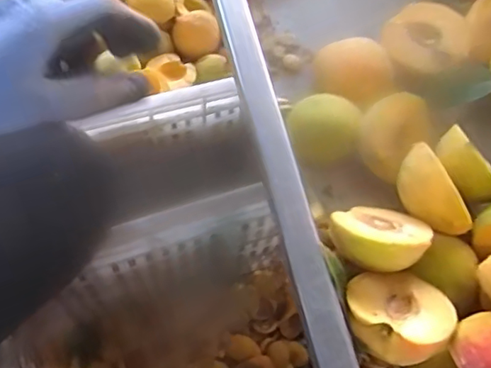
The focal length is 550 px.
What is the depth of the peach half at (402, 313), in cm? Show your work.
Edges: (349, 319), (458, 319)
True span: about 6.5 cm
Span in the image = 458 - 349 = 109 px
Depth = focal length * true span / span in the image = 550 * 6.5 / 109 = 32.8 cm
